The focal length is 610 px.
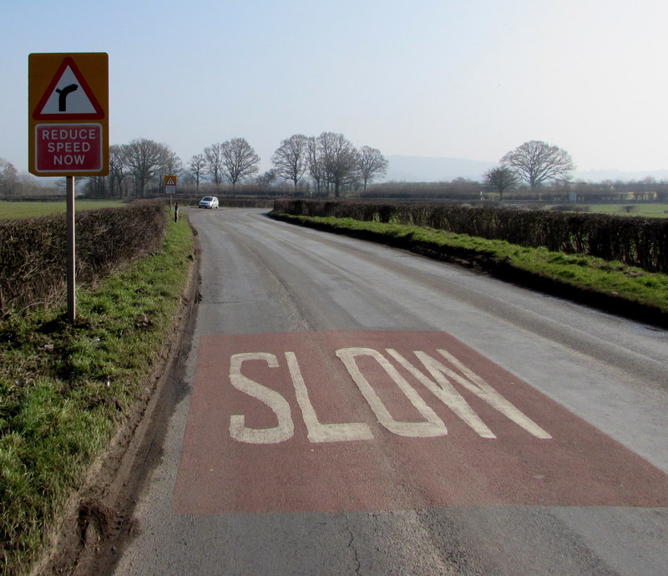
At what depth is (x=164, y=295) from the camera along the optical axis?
1081 cm

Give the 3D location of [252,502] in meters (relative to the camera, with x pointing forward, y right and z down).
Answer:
(4.03, -0.54, 1.41)

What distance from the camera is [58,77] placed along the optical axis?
729 centimetres

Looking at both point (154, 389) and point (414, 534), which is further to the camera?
point (154, 389)

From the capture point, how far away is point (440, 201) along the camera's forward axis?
63.9m

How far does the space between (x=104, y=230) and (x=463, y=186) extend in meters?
70.6

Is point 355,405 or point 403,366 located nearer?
point 355,405

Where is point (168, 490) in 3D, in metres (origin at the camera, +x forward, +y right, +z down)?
(4.23, -1.14, 1.39)

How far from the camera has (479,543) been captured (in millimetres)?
3525

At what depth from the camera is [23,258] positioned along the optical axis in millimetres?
8188

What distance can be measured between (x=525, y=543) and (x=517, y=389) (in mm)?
2976

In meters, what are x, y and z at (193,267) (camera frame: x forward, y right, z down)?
(16.92, -3.89, -0.55)

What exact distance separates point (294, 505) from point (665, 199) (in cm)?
6192

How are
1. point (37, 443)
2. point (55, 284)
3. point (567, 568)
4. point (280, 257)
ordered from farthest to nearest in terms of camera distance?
1. point (280, 257)
2. point (55, 284)
3. point (37, 443)
4. point (567, 568)

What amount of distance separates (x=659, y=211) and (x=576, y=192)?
78.0ft

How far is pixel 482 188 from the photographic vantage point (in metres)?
74.9

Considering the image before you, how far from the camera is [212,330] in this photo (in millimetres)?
9195

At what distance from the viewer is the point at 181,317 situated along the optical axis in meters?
10.1

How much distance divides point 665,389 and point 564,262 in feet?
29.8

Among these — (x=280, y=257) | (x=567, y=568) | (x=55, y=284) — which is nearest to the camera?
(x=567, y=568)

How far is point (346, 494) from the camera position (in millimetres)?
4133

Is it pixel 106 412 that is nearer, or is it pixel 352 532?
pixel 352 532

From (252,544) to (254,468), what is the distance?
1.03m
